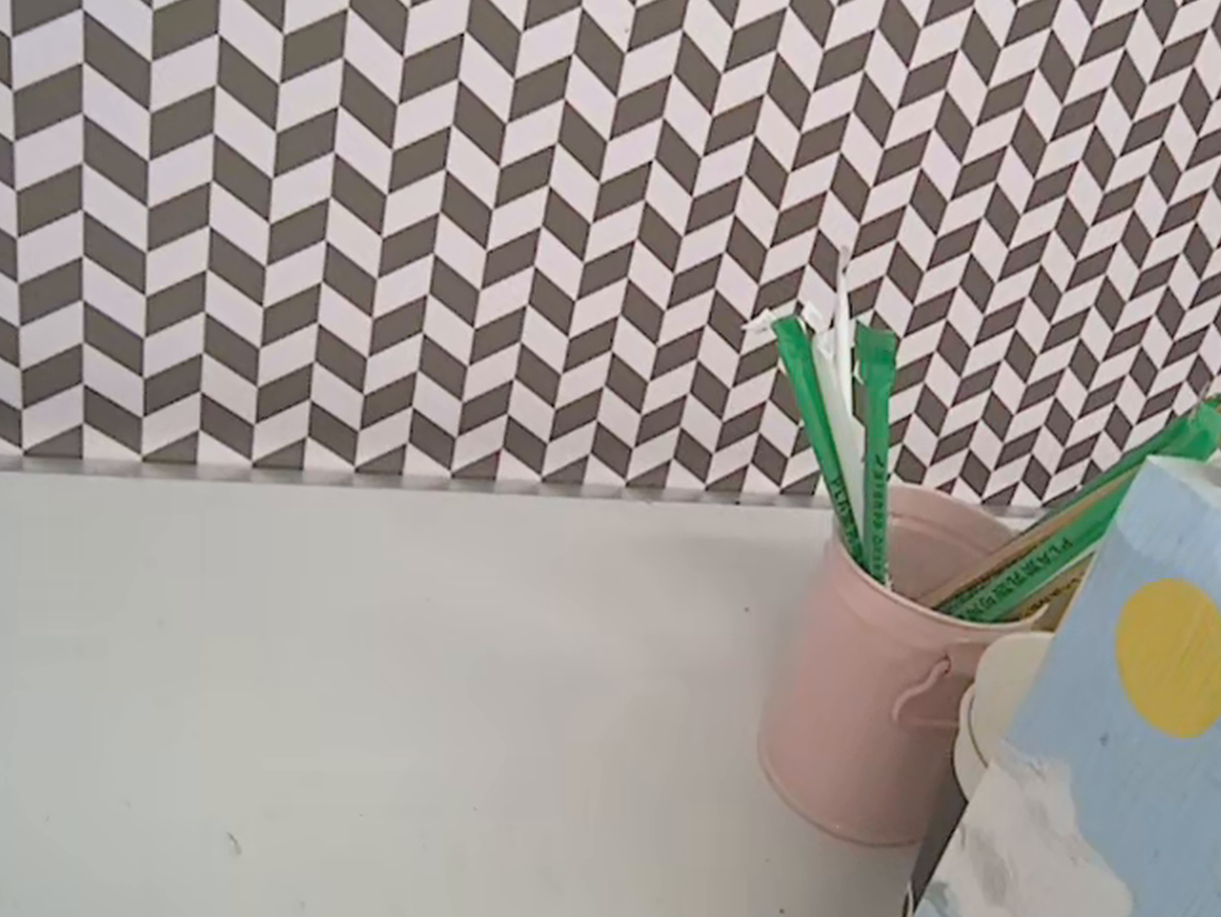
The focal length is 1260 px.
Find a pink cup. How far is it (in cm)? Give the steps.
Location: (873, 680)
Opposite edges: (825, 829), (958, 501)
Span in pixels = sqrt((958 - 825)^2 + (829 - 501)^2) = 354 px
Actual span: about 15.0 cm
Distance from the camera = focal length * actual span / span in pixels = 1260 * 15.0 / 354 = 53.4 cm
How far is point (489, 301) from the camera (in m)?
0.648
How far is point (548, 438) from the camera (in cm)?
70.1
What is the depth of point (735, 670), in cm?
61.7
